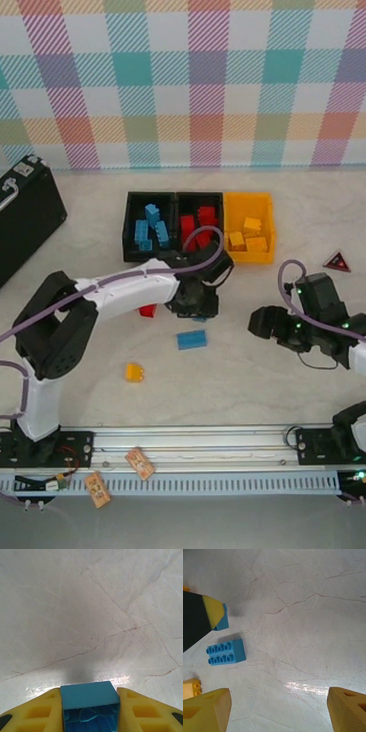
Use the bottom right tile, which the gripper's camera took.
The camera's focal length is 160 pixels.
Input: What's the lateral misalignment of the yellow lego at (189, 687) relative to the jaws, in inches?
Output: Left by 6.7 inches
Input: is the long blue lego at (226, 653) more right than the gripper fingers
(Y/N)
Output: N
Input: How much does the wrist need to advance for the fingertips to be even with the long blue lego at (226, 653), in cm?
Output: 11.8 centimeters
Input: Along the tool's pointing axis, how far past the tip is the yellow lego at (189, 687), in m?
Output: 0.157 meters
